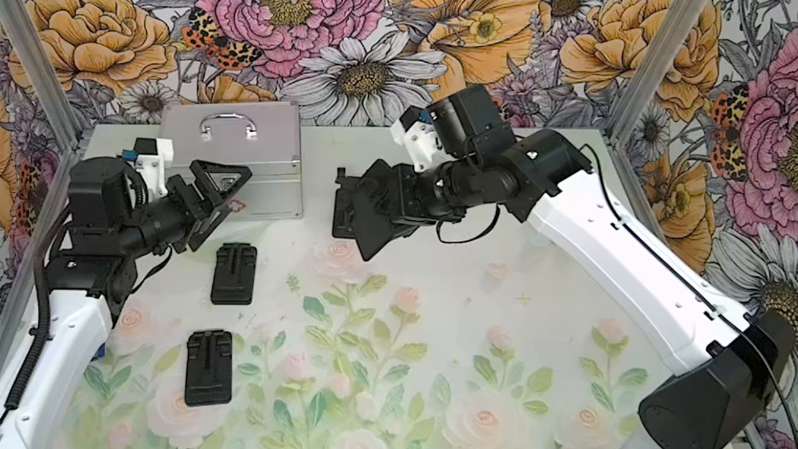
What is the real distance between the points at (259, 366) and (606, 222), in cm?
59.4
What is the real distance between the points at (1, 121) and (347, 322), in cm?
70.1
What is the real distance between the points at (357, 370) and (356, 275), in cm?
17.5
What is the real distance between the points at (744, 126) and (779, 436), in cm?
46.9
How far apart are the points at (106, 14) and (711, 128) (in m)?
1.093
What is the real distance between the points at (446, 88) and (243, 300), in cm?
59.8
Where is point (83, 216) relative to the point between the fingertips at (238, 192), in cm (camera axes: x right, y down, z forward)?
-13.6, 2.3, -17.5
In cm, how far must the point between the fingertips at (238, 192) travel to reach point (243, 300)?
28.2
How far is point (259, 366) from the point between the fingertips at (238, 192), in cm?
30.7
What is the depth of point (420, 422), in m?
0.856
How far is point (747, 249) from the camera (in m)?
0.908
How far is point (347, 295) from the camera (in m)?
0.992
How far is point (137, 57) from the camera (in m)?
1.133
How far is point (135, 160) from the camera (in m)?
0.726
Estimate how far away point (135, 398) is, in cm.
87.5
